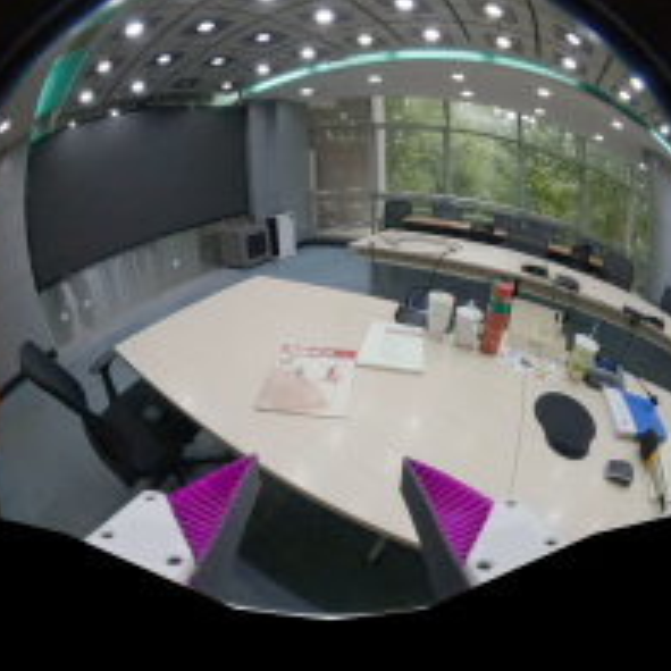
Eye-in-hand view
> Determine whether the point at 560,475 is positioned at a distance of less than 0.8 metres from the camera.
Yes.
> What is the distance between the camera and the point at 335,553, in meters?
Approximately 0.95 metres.
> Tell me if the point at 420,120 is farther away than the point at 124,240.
Yes.
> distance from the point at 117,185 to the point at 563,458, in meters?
Approximately 4.48 metres.
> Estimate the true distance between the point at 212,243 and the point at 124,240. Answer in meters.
Approximately 1.55 metres.
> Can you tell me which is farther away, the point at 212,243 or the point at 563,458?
The point at 212,243.
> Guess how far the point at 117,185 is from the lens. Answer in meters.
Approximately 2.61 metres.
